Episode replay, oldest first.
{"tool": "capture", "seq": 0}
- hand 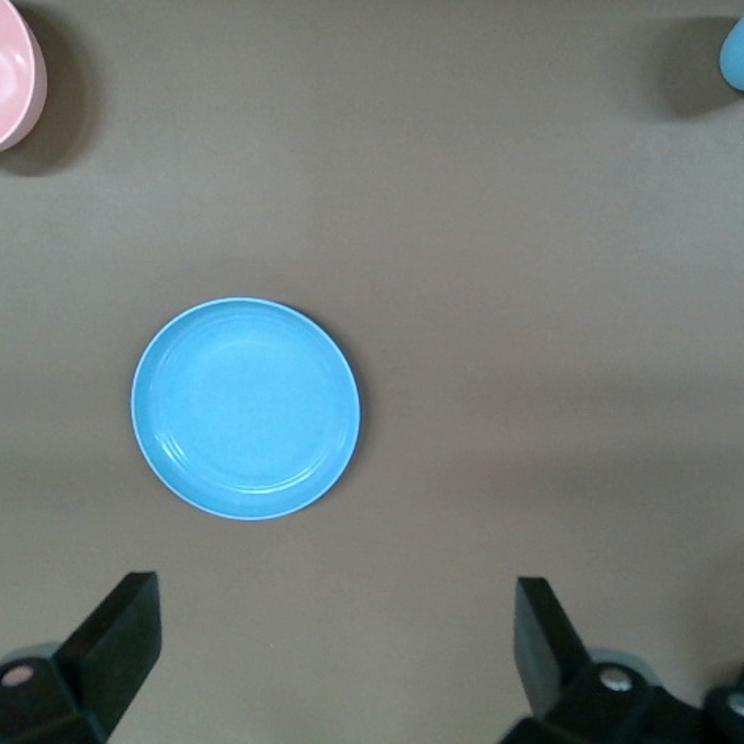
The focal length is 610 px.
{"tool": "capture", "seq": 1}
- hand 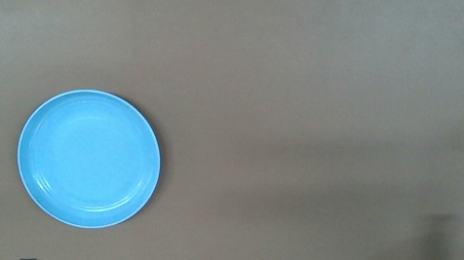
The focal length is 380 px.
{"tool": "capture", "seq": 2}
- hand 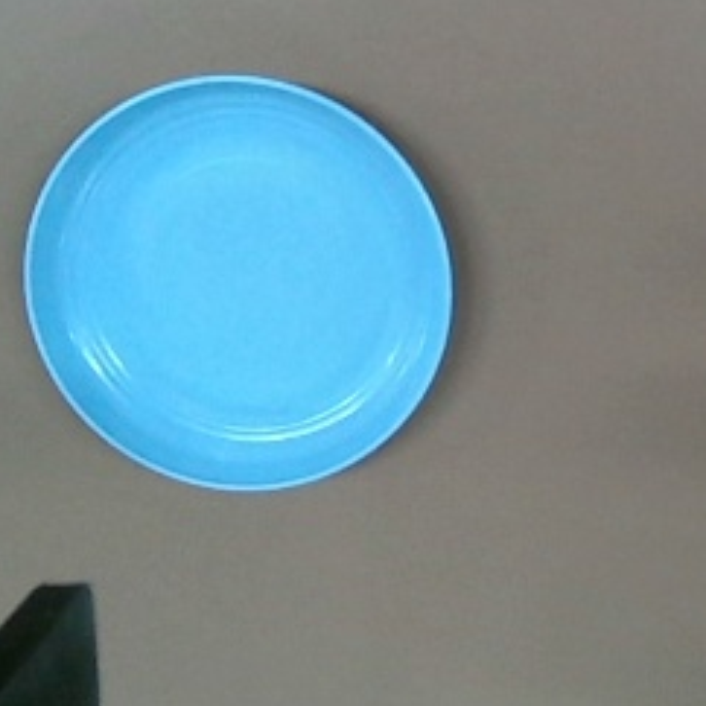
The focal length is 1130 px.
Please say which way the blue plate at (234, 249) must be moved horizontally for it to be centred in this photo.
right
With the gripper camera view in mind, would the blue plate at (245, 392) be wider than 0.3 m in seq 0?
No
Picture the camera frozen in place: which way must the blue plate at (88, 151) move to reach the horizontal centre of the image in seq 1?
right
